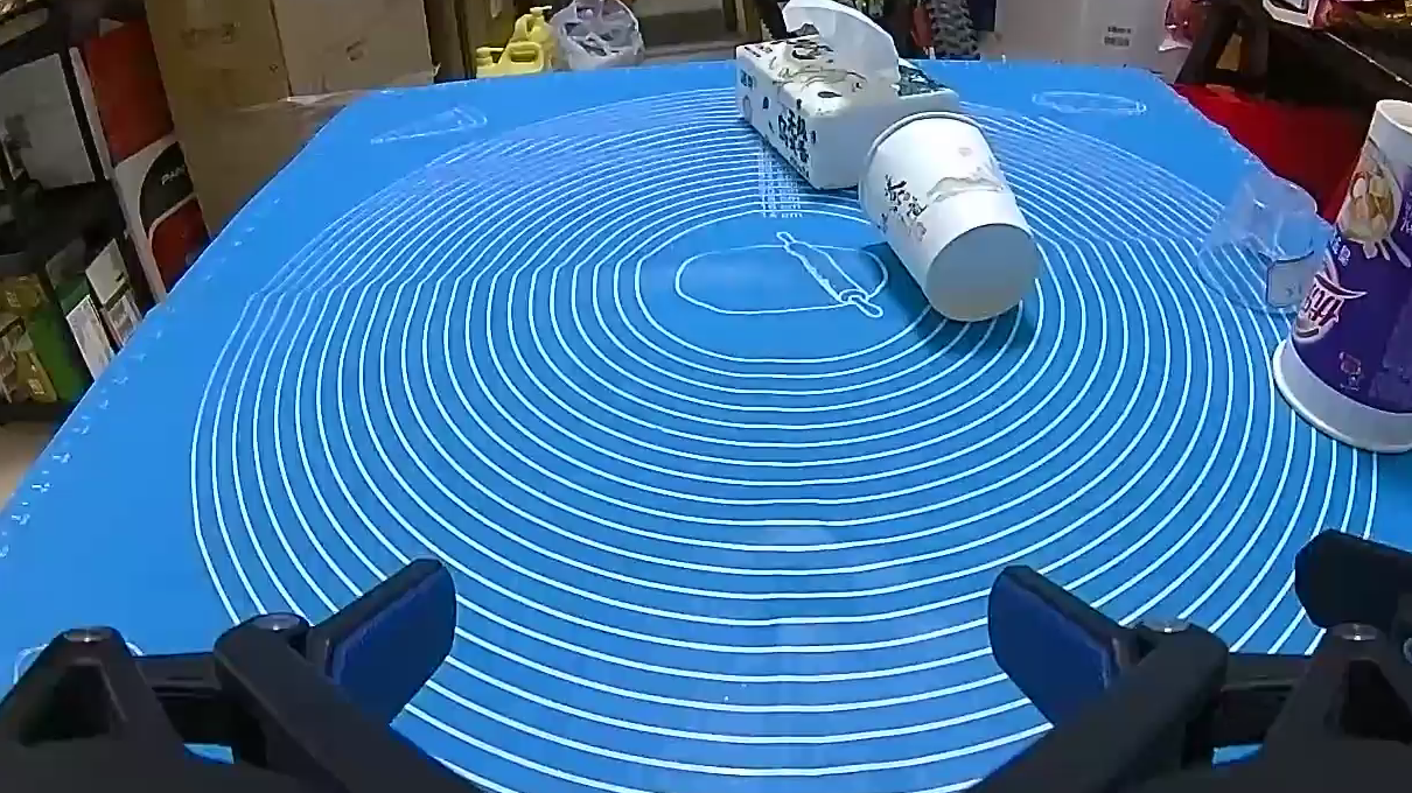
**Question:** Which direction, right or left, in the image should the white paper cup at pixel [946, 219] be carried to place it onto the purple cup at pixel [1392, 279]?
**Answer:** Right.

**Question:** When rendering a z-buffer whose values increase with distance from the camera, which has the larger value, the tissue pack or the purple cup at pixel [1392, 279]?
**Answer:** The tissue pack.

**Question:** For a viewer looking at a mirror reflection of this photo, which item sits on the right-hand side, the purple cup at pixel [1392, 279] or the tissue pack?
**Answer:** The tissue pack.

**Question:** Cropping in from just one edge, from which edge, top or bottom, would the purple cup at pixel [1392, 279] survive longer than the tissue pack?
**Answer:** Top.

